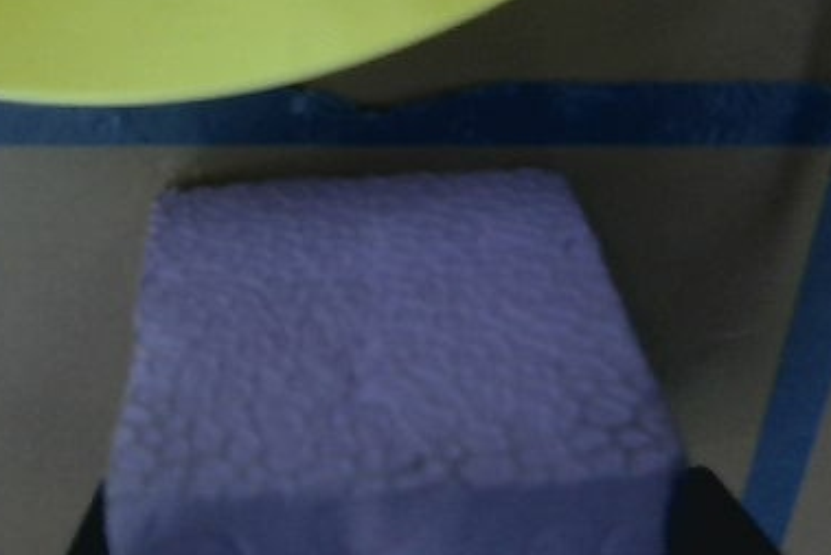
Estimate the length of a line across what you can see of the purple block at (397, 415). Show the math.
Real size ≈ 5.5 cm
Edge pixels: (123, 415), (667, 415)
Apparent size = 667 − 123 = 544 px
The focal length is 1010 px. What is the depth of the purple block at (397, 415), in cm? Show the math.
Distance = focal length × real size / apparent size = 1010 × 5.5 / 544 = 10.2 cm
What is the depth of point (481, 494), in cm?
9.6
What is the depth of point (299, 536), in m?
0.097
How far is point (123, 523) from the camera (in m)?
0.097
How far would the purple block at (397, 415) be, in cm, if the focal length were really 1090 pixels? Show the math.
Distance = focal length × real size / apparent size = 1090 × 5.5 / 544 = 11.0 cm
